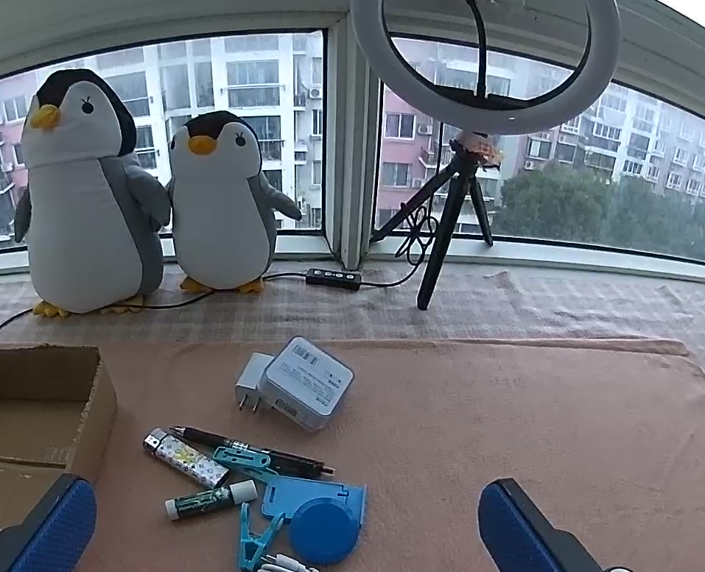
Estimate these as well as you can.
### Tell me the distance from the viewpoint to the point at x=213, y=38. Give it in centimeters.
48.7 centimeters

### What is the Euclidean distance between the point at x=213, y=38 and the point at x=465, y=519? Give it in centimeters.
57.8 centimeters

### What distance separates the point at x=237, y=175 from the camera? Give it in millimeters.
473 millimeters

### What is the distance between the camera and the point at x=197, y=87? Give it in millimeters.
518 millimeters

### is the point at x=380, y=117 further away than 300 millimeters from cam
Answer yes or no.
Yes

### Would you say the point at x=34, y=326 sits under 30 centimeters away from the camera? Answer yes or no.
No

